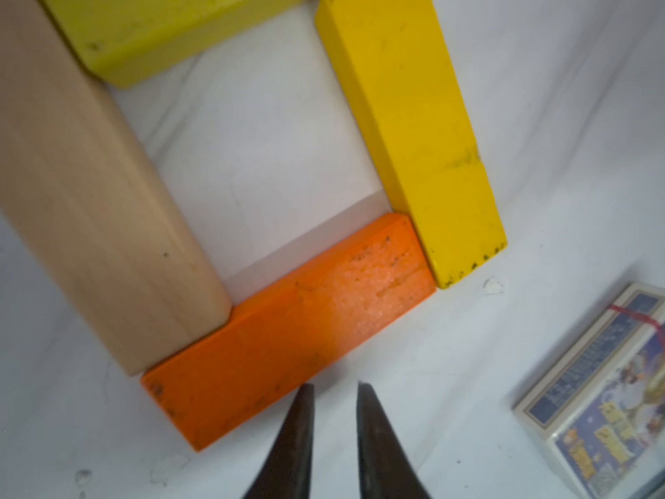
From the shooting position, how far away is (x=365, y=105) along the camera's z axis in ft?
0.263

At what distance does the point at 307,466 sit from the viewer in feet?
0.274

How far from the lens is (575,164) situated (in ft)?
0.384

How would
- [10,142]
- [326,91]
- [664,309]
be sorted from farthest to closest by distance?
1. [664,309]
2. [326,91]
3. [10,142]

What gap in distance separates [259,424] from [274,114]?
100 mm

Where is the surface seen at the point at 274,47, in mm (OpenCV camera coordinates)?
(-17, -55, 81)

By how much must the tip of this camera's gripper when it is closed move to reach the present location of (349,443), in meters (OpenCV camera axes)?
(0.006, 0.025, 0.019)

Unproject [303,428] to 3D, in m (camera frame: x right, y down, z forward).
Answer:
(-0.008, 0.045, 0.077)

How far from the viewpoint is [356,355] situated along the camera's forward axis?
4.27 inches

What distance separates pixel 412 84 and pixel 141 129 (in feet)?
0.252

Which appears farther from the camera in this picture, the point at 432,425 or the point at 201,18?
the point at 432,425

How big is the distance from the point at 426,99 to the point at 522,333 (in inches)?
4.25

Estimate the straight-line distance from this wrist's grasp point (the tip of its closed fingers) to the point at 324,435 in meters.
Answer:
0.025

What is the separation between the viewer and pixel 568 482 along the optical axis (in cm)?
13.7

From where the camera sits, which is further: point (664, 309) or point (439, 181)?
point (664, 309)

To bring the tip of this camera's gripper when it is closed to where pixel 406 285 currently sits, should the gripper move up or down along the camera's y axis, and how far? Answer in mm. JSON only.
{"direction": "up", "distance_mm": 37}

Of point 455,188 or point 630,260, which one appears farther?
point 630,260

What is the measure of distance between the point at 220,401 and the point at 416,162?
90 mm

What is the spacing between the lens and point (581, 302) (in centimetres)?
13.4

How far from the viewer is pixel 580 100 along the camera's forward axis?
0.111m

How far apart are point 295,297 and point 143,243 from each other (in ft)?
0.135

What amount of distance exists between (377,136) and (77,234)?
80mm

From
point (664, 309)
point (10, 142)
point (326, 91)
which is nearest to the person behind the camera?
point (10, 142)

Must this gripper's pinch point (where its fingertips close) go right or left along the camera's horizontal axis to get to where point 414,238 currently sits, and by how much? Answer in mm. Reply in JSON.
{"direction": "right", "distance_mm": 25}

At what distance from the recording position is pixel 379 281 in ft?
0.296

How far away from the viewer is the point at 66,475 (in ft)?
0.295

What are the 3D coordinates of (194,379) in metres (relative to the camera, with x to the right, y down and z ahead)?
(-0.039, 0.034, 0.081)
